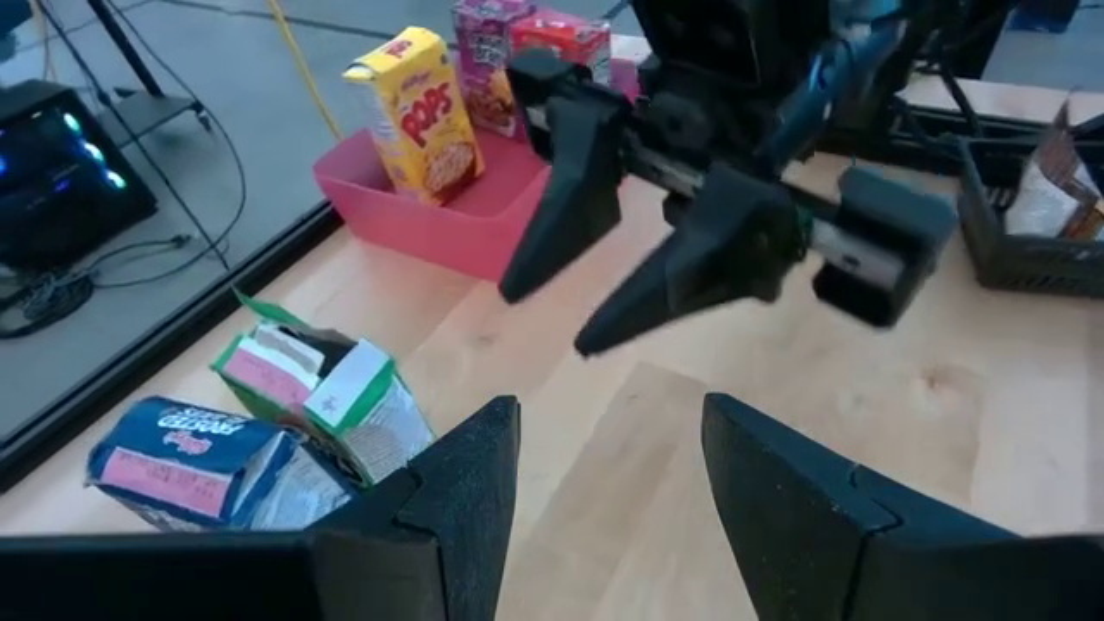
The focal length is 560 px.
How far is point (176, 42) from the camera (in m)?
3.469
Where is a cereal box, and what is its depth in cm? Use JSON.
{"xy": [404, 76], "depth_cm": 41.0}
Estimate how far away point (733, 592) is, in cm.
25.9
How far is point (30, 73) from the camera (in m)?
2.372
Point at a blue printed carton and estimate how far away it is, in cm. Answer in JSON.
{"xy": [204, 468], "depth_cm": 19.5}
